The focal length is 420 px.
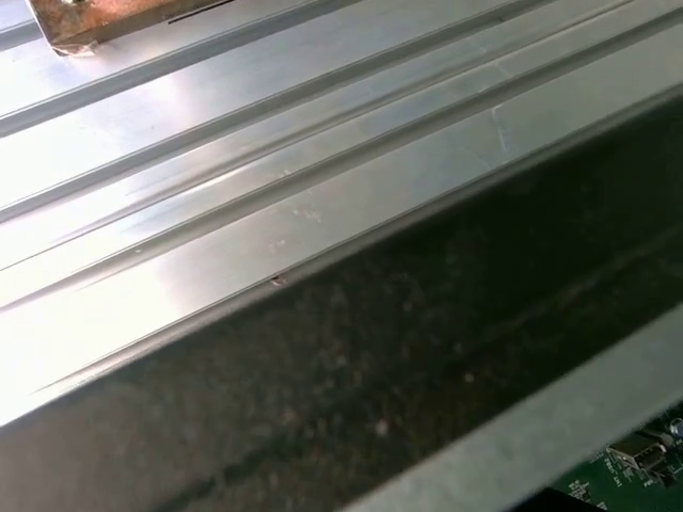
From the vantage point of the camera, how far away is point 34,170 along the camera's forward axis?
7.52 inches

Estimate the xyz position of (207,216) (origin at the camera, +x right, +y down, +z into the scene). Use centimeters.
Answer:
(-6.3, -2.1, 19.8)

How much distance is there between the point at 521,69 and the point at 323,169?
12.1 centimetres

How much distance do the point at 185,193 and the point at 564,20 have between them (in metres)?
0.223

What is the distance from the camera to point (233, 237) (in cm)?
19.9

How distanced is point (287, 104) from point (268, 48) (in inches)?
1.20

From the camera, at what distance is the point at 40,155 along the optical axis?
7.55 inches

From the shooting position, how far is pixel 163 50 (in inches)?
7.98

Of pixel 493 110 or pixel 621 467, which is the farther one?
pixel 493 110

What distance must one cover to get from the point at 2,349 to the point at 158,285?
0.068 m

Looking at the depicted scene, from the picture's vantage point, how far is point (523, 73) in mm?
224

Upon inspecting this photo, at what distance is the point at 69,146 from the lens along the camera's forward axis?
0.636ft

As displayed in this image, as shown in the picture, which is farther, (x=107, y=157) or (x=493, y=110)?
(x=493, y=110)

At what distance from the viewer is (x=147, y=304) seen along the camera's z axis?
0.191 meters

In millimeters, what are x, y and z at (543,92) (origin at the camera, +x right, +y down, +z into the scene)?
(108, -91, 224)

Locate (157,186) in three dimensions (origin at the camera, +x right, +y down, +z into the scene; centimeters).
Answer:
(-8.7, -3.5, 19.7)

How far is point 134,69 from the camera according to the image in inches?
7.88

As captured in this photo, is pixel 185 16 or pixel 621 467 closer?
pixel 621 467

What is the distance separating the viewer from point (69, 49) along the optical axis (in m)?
0.195

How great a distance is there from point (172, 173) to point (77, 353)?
0.299 feet

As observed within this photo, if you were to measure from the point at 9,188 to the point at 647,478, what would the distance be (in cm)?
30.7
